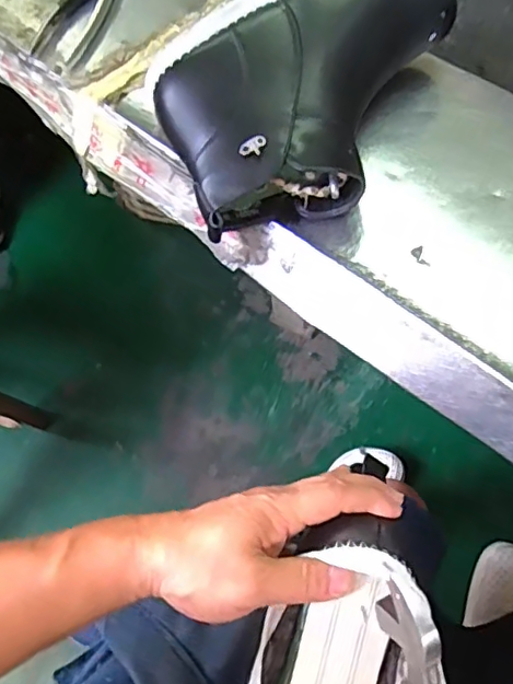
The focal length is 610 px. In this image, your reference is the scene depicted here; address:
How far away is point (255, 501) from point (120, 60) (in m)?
0.40

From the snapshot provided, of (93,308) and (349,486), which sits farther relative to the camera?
(93,308)

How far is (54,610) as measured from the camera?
0.33m

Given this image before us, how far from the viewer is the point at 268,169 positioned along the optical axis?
1.357 feet

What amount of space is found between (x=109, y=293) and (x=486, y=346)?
987mm

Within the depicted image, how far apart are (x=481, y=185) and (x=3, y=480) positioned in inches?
36.46

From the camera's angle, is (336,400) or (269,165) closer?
(269,165)

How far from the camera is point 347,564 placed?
0.35 m

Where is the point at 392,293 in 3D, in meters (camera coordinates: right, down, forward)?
(0.093, -0.033, 0.419)

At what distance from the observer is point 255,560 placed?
336mm

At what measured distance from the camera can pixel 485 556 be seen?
0.93m

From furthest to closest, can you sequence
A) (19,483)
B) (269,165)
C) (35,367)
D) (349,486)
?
(35,367) → (19,483) → (269,165) → (349,486)

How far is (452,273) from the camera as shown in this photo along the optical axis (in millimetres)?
421

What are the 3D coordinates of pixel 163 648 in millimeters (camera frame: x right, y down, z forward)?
(-65, 213, 432)

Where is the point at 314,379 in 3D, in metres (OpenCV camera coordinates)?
(0.105, 0.067, 1.116)

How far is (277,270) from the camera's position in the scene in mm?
459

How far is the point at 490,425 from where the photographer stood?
39.5 cm

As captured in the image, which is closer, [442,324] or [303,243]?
[442,324]

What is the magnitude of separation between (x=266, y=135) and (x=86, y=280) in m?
0.93

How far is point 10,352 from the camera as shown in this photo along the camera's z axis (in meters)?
1.20

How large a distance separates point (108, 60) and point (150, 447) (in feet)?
2.25

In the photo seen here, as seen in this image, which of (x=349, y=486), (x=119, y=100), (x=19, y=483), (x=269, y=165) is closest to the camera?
(x=349, y=486)

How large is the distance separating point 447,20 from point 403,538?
0.80 m
